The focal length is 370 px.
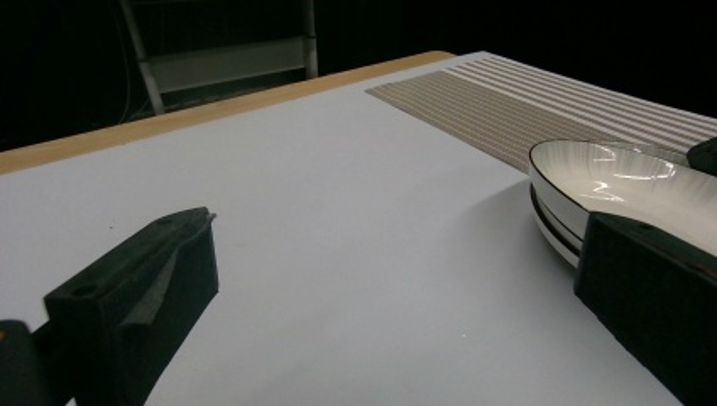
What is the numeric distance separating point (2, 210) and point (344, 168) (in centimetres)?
27.9

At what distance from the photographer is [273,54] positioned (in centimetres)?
170.4

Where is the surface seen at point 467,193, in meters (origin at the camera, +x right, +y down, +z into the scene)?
(0.096, -0.009, 0.324)

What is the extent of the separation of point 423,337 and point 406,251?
0.070 metres

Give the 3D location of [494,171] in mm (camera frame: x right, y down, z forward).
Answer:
(131, -31, 353)

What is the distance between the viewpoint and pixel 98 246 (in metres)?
0.262

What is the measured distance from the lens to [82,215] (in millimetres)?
288

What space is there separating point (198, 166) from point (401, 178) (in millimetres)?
192

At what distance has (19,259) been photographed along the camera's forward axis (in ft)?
0.817

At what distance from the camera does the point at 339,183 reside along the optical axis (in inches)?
13.04

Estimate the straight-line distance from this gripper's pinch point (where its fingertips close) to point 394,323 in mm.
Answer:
124

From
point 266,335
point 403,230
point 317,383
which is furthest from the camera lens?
point 403,230

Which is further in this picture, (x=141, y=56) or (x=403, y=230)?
(x=141, y=56)

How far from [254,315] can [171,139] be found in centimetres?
25.4

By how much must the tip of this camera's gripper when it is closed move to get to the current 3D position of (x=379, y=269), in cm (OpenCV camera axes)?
(0.5, 3.8, 13.9)

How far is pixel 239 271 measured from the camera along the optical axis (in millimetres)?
247

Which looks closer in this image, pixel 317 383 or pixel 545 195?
pixel 317 383

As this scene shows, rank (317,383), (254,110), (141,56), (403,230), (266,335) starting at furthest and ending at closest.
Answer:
1. (141,56)
2. (254,110)
3. (403,230)
4. (266,335)
5. (317,383)

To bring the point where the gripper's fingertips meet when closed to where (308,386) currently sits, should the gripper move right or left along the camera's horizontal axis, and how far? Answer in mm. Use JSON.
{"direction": "left", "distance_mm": 35}

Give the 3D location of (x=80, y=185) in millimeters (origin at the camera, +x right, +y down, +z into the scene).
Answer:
(-246, -16, 321)

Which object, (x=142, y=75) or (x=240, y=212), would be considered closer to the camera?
(x=240, y=212)

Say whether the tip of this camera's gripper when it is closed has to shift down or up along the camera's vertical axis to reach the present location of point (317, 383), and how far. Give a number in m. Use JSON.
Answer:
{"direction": "down", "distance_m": 0.085}

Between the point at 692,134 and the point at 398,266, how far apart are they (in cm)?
41.2

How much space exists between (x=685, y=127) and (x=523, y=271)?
355mm

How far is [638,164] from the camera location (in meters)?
0.309

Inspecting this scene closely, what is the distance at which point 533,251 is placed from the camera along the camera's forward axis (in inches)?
10.66

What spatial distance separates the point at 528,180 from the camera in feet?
1.134
